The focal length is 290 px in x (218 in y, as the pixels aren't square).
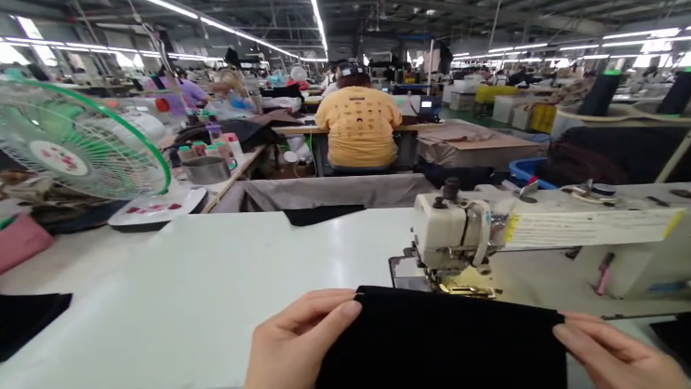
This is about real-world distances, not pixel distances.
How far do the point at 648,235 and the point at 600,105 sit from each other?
38.9 cm

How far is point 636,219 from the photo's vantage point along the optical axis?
305mm

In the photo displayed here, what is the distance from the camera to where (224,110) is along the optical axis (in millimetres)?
2445

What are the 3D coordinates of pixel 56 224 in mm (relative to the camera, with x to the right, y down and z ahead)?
(-723, 103, 837)

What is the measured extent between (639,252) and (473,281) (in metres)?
0.240

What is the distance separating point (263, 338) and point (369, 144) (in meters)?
1.423

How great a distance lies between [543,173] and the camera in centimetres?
118.5

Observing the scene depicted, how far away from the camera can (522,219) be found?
1.028 feet

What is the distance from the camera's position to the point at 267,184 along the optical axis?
3.659ft

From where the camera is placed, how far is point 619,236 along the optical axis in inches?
12.59

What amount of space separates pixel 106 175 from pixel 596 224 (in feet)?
3.043

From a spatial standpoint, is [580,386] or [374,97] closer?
[580,386]

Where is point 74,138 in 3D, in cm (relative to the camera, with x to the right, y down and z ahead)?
(-50.6, -14.2, 62.3)

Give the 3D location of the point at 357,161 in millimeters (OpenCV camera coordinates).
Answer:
(75, -247, 1637)

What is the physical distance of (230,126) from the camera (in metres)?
1.466

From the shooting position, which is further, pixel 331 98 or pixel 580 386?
pixel 331 98

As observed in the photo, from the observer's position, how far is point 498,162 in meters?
1.465

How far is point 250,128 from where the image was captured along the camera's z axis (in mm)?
1496

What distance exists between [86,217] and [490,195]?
3.245 feet

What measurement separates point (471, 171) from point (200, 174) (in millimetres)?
1028

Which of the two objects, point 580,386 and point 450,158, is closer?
point 580,386
